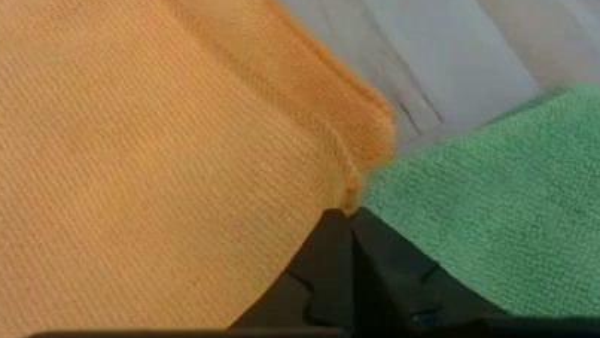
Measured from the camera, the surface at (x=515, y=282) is 15.5 cm away.
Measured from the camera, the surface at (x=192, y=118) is 16.1 cm away.
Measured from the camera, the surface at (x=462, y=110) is 18.2 cm away.
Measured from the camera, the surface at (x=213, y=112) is 16.2 cm away.
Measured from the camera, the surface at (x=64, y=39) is 16.3 cm away.
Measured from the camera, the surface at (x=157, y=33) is 16.7 cm away.
